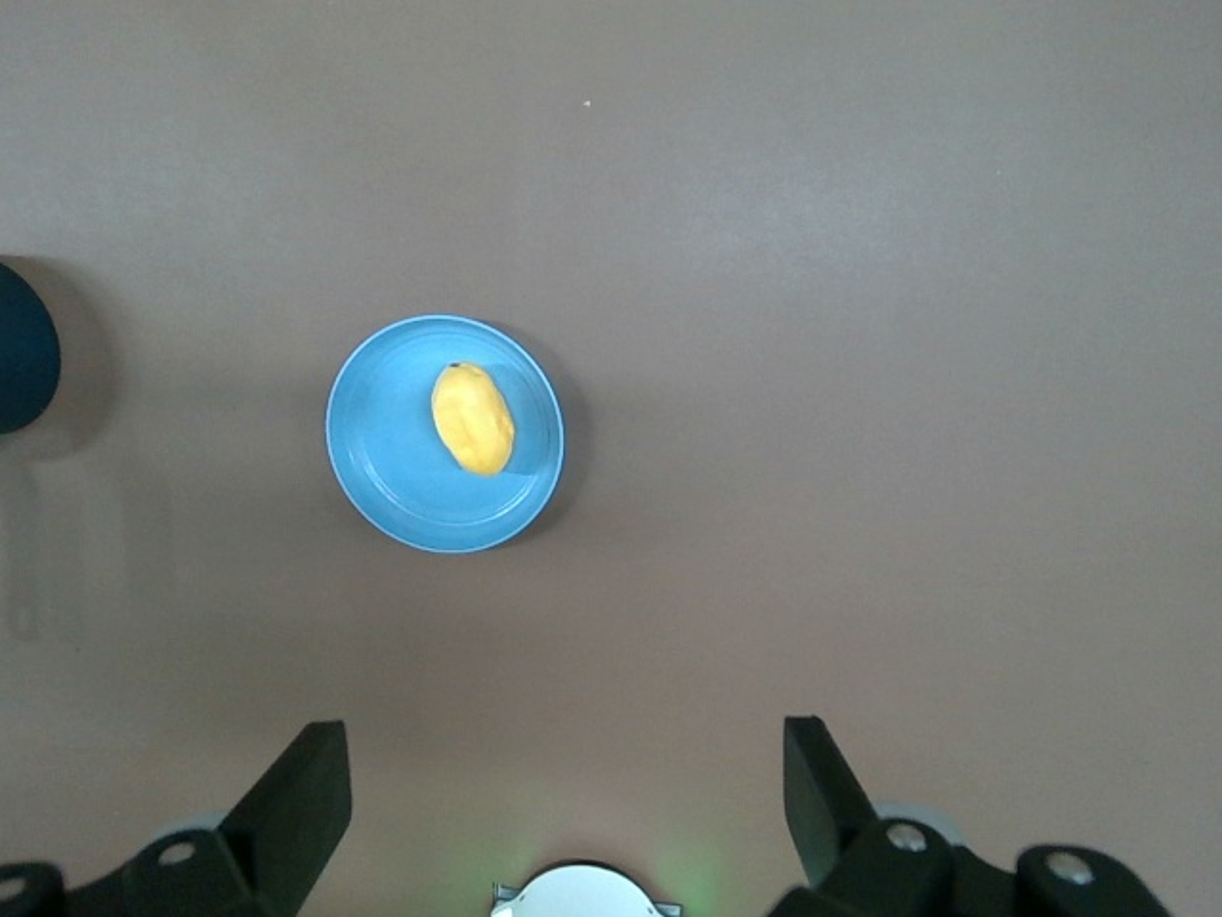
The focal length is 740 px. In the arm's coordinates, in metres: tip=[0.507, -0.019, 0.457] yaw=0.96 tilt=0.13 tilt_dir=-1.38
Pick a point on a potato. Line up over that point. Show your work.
Potato: at (472, 419)
Where the gripper would land: (648, 416)
Error right in the picture ~ -0.128 m
Error up in the picture ~ 0.010 m
Picture right, in the arm's axes = (cos(yaw), sin(yaw)) = (cos(0.96), sin(0.96)) = (0.574, 0.819)
Picture up, in the arm's axes = (-sin(yaw), cos(yaw)) = (-0.819, 0.574)
Move = error right * picture right + error up * picture up = -0.128 * (0.574, 0.819) + 0.010 * (-0.819, 0.574) = (-0.082, -0.099) m
Goal = tip + move = (0.507, -0.019) + (-0.082, -0.099) = (0.425, -0.118) m
Distance to move = sqrt((-0.082)**2 + (-0.099)**2) = 0.129 m
Lined up before the move (within 0.02 m)? 0.129 >= 0.02, so no
